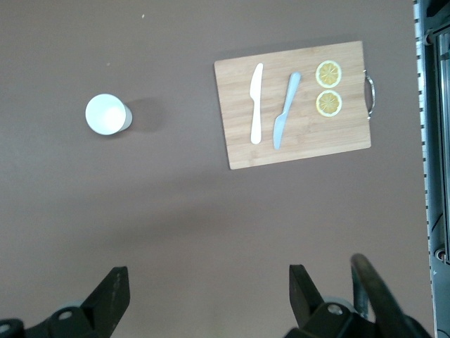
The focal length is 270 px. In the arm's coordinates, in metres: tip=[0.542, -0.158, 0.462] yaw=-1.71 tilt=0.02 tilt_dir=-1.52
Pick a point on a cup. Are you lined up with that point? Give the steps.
Cup: pixel (108, 116)
Where the gripper would land: (215, 173)
Offset right in the picture ≈ -0.203 m
Offset up in the picture ≈ 0.124 m
Picture right, in the arm's axes = (cos(yaw), sin(yaw)) = (cos(-1.71), sin(-1.71)) = (-0.139, -0.990)
Picture up, in the arm's axes = (-sin(yaw), cos(yaw)) = (0.990, -0.139)
Move = offset right * picture right + offset up * picture up = -0.203 * (-0.139, -0.990) + 0.124 * (0.990, -0.139) = (0.151, 0.184) m
Target = tip + move = (0.542, -0.158) + (0.151, 0.184) = (0.693, 0.026) m
Distance to move = sqrt(0.151^2 + 0.184^2) = 0.238 m
Lined up (within 0.02 m)? 0.238 >= 0.02, so no
